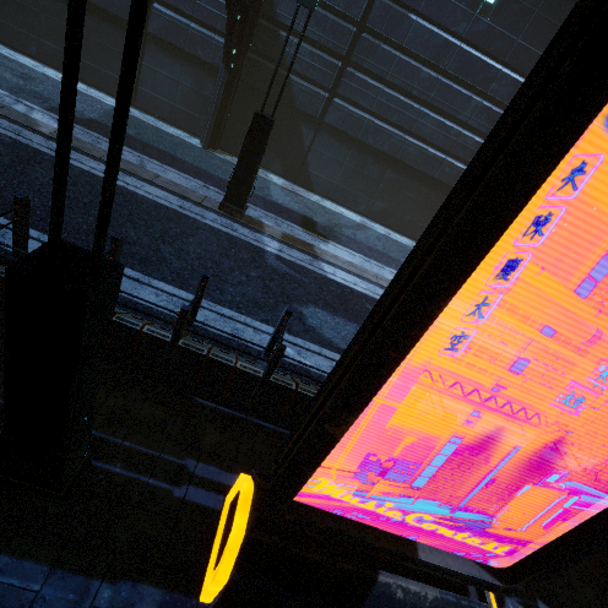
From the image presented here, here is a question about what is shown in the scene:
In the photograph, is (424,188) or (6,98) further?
(424,188)

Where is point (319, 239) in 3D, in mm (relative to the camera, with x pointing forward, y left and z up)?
(11198, -426, 1830)

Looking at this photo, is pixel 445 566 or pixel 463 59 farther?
pixel 463 59

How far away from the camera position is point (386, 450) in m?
5.46

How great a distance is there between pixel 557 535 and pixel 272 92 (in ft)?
43.3

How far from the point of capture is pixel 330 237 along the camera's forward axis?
11.7 m

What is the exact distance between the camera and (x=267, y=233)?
10.0m

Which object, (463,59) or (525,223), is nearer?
(463,59)

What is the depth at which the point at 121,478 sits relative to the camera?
4000 mm

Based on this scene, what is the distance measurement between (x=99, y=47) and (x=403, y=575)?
51.8 feet

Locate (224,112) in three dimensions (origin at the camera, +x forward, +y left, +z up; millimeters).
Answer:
(12809, 2583, 6231)

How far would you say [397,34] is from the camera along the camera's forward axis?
38.1 feet

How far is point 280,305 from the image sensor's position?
25.3 feet

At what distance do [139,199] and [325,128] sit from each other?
7311mm

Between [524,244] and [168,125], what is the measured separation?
526 inches

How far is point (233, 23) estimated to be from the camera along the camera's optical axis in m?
10.4

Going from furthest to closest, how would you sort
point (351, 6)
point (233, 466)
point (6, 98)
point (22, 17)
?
point (22, 17) → point (351, 6) → point (6, 98) → point (233, 466)

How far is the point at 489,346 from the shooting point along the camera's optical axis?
410 inches

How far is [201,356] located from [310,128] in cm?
1085

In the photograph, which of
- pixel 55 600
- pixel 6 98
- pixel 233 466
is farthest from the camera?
pixel 6 98

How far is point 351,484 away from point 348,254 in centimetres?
725

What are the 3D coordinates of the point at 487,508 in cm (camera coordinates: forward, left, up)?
(582, -273, -305)

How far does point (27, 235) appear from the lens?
17.1 ft
